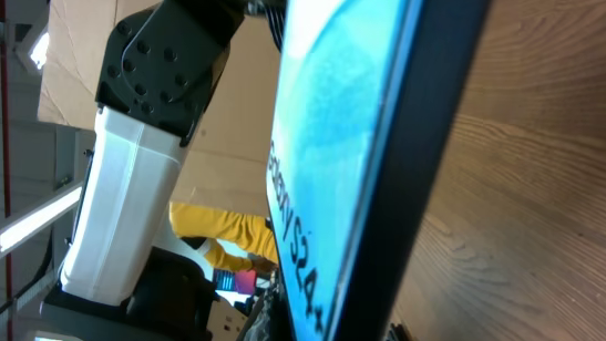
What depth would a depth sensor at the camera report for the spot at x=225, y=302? 37.1 cm.
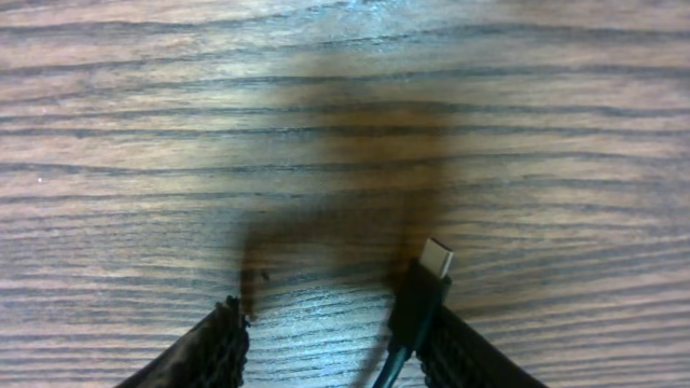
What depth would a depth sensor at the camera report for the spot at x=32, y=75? 8.9 cm.
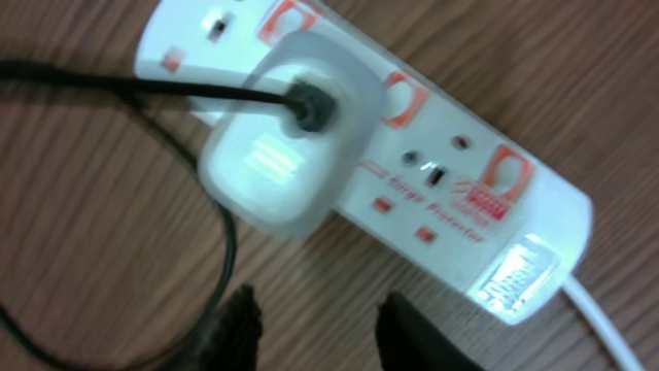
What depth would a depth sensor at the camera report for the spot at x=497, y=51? 15.4 cm.
